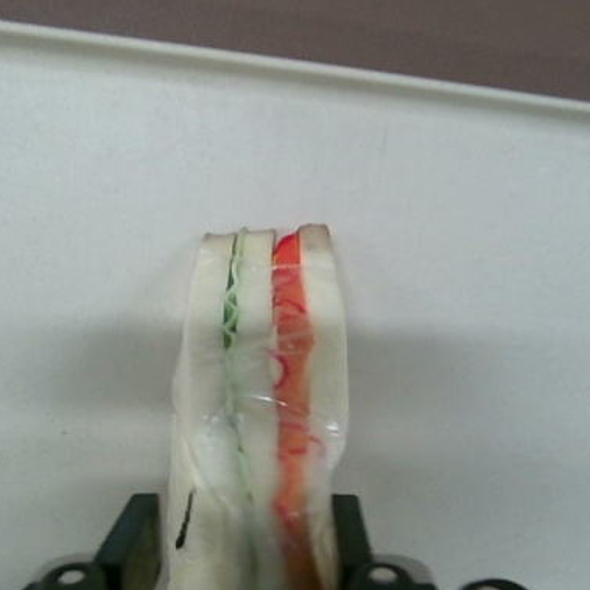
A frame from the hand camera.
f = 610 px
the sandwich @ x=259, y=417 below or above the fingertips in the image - above
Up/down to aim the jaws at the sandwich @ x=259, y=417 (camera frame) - up
